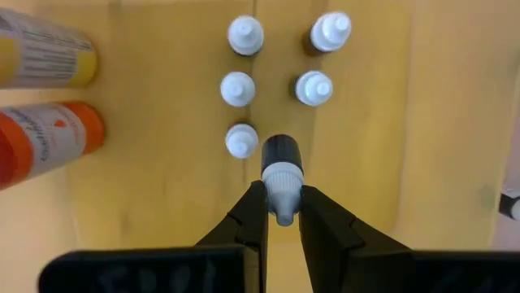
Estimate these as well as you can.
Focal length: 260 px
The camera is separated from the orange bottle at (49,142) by 4.8 inches.
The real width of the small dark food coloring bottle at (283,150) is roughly 0.6 inches.
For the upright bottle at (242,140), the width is 0.7 inches.
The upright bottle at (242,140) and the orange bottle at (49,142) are 3.5 inches apart.
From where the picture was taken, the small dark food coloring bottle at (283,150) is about 4.6 inches away.
